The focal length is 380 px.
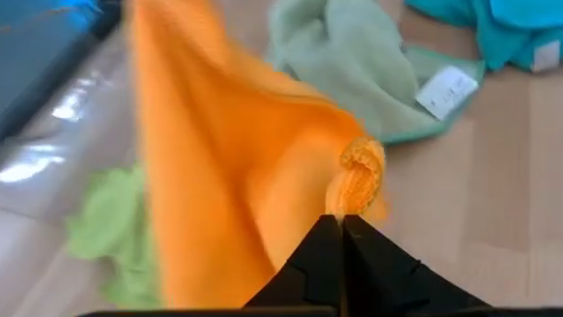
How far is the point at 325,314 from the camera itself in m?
0.035

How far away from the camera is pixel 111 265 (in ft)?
1.065

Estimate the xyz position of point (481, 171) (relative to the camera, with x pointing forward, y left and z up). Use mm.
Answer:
(310, -172, -11)

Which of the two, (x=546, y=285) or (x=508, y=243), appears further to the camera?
(x=508, y=243)

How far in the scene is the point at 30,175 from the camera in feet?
1.336

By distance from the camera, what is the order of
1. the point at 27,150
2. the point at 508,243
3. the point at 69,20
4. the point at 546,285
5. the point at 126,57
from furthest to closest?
the point at 69,20
the point at 126,57
the point at 27,150
the point at 508,243
the point at 546,285

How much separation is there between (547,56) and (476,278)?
0.240 metres

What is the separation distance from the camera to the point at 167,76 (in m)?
0.152

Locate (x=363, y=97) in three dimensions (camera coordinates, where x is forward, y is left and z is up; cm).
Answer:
(31.8, -7.0, 5.2)

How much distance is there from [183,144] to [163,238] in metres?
0.039

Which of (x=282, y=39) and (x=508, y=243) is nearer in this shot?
(x=508, y=243)

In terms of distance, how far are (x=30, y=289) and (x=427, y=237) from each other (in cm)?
33.5

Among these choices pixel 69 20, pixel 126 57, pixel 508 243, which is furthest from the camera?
pixel 69 20

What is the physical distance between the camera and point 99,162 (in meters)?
0.399

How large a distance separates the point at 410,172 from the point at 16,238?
0.370m

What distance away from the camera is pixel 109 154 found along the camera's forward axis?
403 mm

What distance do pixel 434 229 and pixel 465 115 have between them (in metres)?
0.128

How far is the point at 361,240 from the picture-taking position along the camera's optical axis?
0.086 meters

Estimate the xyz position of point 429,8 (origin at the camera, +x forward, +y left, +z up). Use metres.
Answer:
(0.441, -0.177, 0.179)

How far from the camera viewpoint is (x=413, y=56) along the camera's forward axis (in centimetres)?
38.9

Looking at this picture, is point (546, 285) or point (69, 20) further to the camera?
point (69, 20)

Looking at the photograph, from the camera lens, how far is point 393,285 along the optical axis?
64 mm

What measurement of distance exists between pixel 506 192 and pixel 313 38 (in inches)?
9.11
